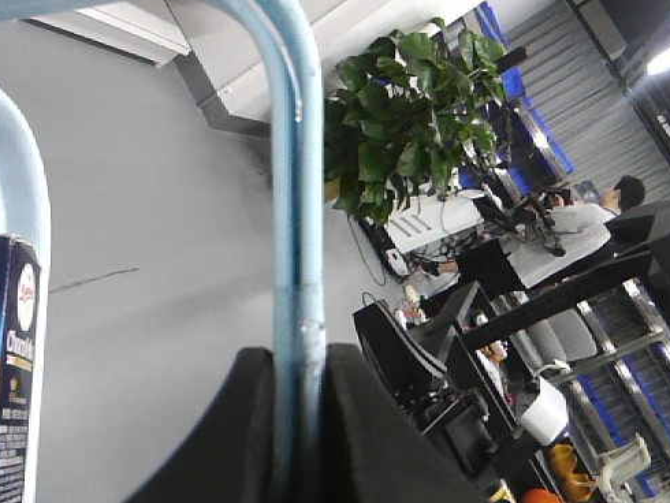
From this vantage point, how far off is the handle seen at column 287, row 196, in metres? Tell me briefly.

Its depth is about 0.11 meters.

